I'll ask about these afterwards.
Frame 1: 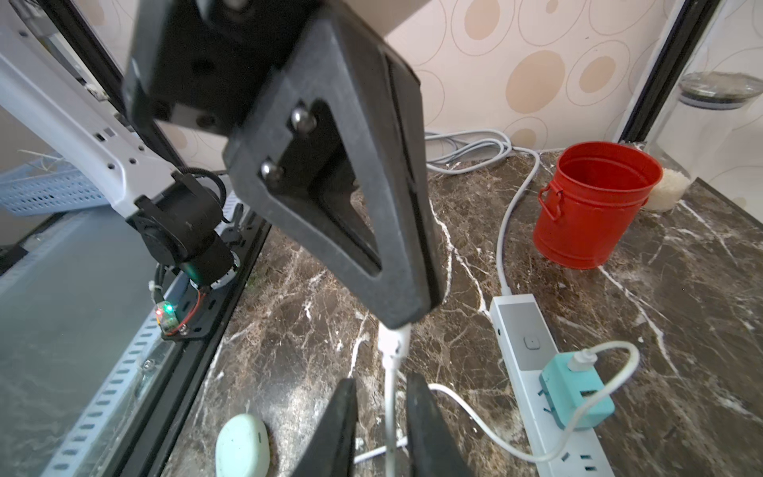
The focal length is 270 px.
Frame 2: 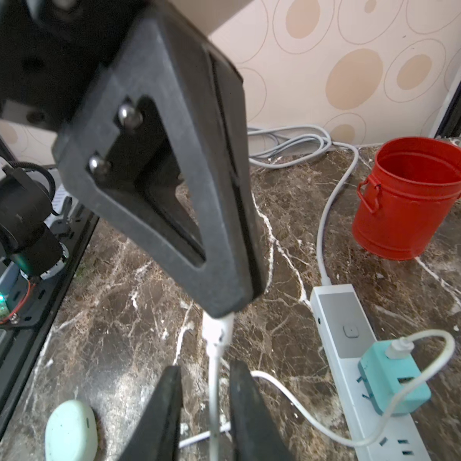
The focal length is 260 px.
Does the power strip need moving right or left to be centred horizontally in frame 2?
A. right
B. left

B. left

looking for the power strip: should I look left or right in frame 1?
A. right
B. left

A. right

